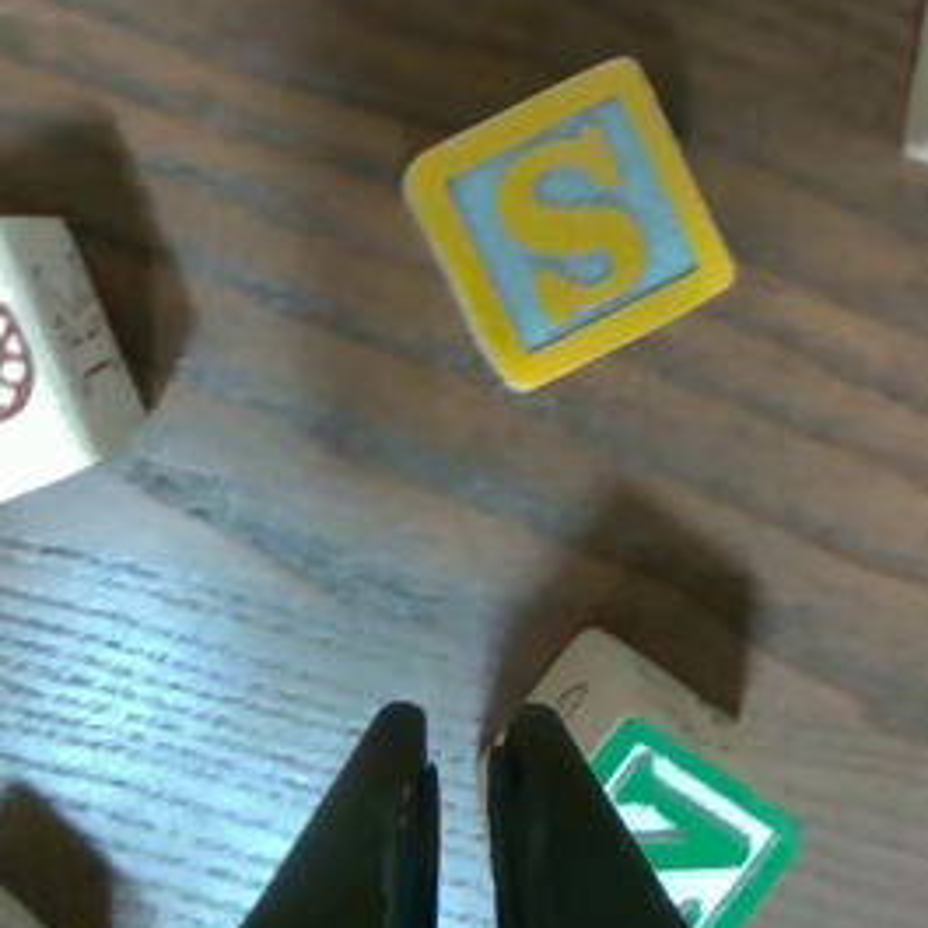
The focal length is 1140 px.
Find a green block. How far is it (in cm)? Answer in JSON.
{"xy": [716, 838], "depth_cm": 14.1}
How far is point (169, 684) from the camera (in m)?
0.166
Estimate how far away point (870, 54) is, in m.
0.161
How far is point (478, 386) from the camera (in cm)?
16.3
